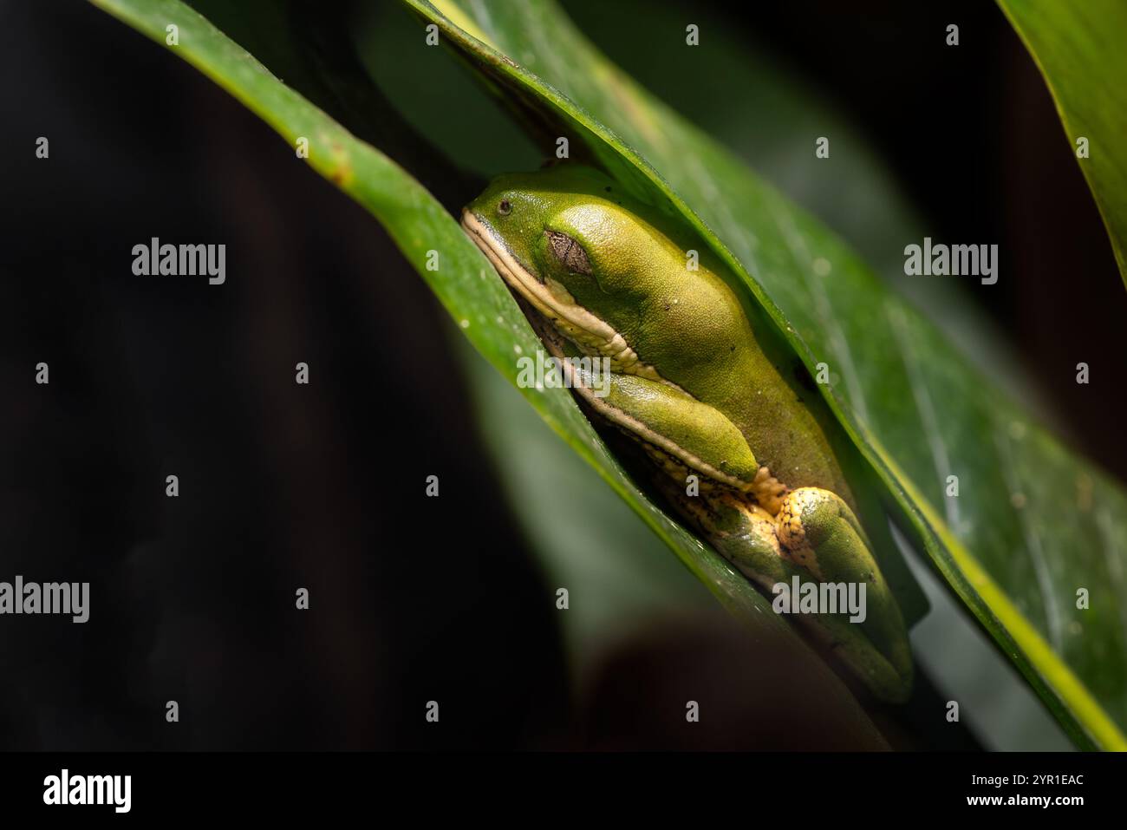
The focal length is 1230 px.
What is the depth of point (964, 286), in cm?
15.8
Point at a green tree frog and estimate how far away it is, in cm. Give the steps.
Location: (697, 395)
Opposite edges: (521, 173), (908, 693)
Apparent size = √((908 − 521)² + (693 − 173)²) = 648 px
True size ≈ 5.8 cm
Distance from the camera = focal length × true size / apparent size = 1230 × 5.8 / 648 = 11.0 cm
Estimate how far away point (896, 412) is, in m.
0.121
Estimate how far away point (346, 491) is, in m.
0.141
